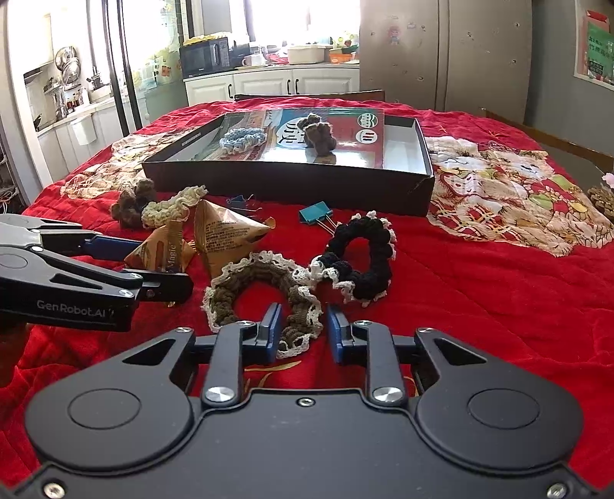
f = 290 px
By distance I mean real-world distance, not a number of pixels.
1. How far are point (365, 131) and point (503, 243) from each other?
24.7 centimeters
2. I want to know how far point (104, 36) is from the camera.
110.5 centimeters
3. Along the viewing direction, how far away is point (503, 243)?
20.1 centimeters
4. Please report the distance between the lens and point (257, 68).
164.6 centimeters
